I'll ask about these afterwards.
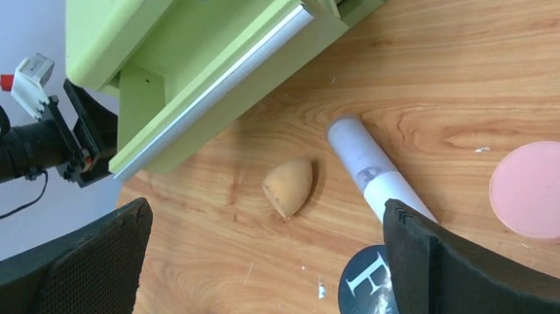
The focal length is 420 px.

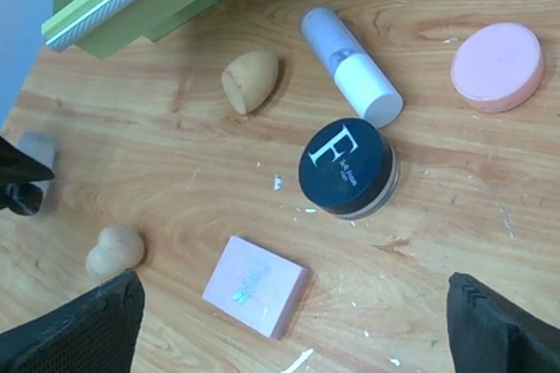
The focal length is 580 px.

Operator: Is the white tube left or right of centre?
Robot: Right
